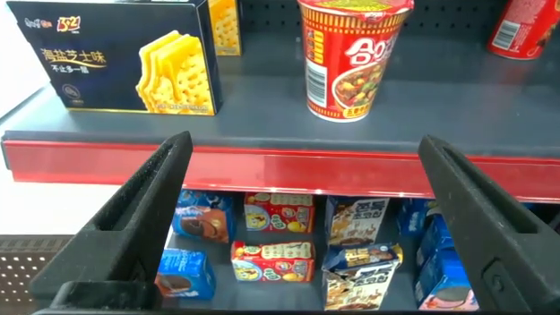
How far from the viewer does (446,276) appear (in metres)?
0.426

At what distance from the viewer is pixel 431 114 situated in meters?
0.267

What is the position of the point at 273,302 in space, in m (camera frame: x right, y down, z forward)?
(-0.011, 0.250, 0.500)

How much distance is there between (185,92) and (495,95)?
30.8 centimetres

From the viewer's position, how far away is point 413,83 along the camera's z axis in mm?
314

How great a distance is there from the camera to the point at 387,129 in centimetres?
24.8

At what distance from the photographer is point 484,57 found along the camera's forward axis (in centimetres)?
37.1

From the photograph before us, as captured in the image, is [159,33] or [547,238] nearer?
[547,238]

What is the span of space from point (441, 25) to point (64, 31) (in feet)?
1.535

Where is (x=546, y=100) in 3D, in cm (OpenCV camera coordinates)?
(26.7, -5.7, 28.8)

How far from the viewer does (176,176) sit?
0.110 m

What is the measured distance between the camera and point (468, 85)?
311 millimetres

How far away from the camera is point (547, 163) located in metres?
0.229

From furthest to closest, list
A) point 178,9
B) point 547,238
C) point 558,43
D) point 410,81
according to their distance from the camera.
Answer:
point 558,43, point 410,81, point 178,9, point 547,238

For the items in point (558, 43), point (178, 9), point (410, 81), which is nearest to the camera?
point (178, 9)

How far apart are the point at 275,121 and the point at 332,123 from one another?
50mm

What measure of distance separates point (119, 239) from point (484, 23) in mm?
535

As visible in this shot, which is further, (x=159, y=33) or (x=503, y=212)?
(x=159, y=33)

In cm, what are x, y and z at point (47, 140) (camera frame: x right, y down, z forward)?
(-19.9, -1.5, 24.6)

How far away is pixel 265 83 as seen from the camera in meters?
0.310

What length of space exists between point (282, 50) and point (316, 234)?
1.211 ft

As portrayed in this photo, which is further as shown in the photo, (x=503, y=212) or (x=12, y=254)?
(x=12, y=254)

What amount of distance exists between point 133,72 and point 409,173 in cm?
24.2
